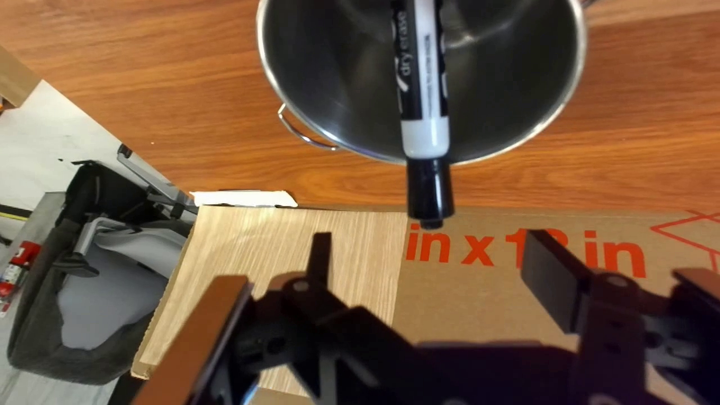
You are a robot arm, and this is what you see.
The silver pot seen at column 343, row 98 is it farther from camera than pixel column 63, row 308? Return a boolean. false
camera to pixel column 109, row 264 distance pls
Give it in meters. 1.737 meters or so.
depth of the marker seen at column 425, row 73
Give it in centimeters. Approximately 13.5 centimeters.
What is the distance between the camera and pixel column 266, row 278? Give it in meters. Roughly 0.357 meters from the viewpoint.
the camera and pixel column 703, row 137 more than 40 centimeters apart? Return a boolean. false
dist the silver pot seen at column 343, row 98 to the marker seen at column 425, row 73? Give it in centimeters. Just about 4.6 centimeters.
